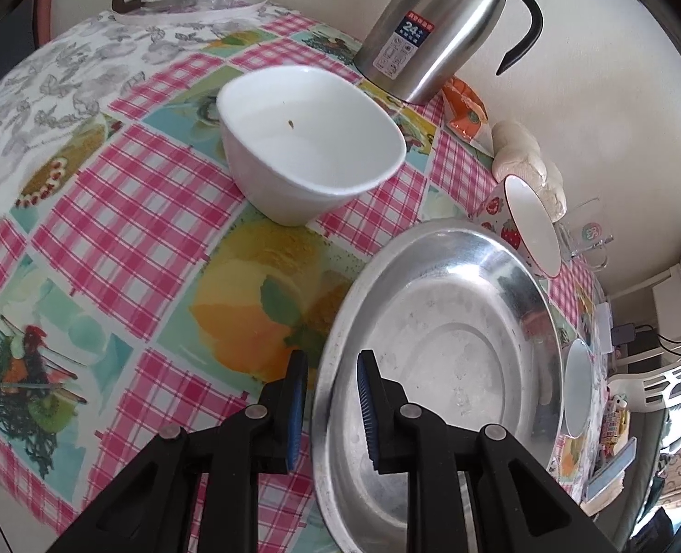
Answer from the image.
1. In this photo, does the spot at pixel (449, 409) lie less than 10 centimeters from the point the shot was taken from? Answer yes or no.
no
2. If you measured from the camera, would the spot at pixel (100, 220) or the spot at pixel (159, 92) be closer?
the spot at pixel (100, 220)
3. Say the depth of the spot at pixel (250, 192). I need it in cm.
approx. 16.0 centimeters
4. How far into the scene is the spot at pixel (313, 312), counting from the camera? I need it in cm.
approx. 17.2 centimeters
